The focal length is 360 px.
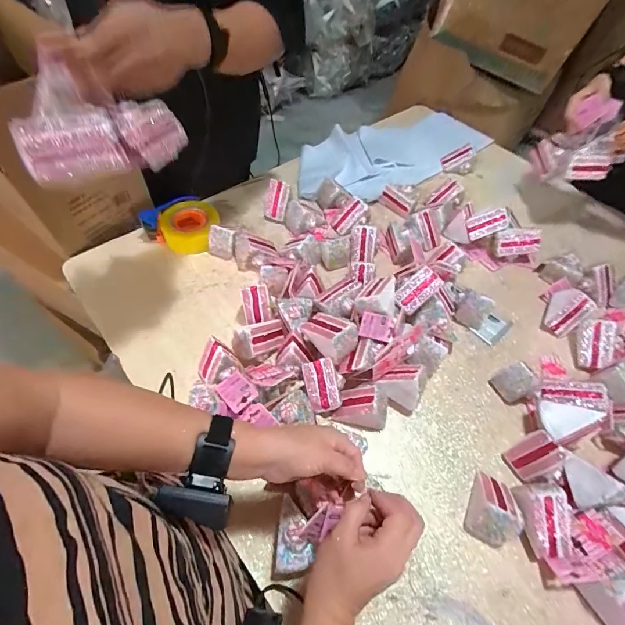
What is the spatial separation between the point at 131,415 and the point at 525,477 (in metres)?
0.55

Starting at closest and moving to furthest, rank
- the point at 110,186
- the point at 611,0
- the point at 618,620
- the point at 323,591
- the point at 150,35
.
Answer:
the point at 323,591 < the point at 150,35 < the point at 618,620 < the point at 110,186 < the point at 611,0

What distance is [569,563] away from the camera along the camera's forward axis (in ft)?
1.55

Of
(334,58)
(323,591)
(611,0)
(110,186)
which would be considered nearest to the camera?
(323,591)

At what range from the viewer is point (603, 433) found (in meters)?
0.57

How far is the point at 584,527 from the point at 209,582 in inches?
19.60

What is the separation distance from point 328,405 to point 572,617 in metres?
0.41

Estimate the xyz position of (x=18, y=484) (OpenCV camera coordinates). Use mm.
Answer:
(-157, 92, 192)

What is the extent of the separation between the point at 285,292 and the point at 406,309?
23.0cm

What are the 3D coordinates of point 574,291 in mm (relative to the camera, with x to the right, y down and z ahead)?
(512, -41, 704)

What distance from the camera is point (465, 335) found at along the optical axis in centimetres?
69.5

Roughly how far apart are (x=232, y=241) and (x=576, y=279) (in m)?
0.72

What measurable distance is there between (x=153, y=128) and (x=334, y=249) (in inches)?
16.33

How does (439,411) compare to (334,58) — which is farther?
(334,58)

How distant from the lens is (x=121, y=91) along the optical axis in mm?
464

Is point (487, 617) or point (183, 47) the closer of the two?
point (183, 47)

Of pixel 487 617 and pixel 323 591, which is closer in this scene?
pixel 323 591

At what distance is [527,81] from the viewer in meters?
1.66

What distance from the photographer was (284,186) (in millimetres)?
809

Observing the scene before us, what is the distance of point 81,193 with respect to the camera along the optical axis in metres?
0.70

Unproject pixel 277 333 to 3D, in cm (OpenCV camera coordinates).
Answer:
(-6.3, 3.8, 65.8)

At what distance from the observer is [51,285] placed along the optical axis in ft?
2.83

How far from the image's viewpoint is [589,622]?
0.47m
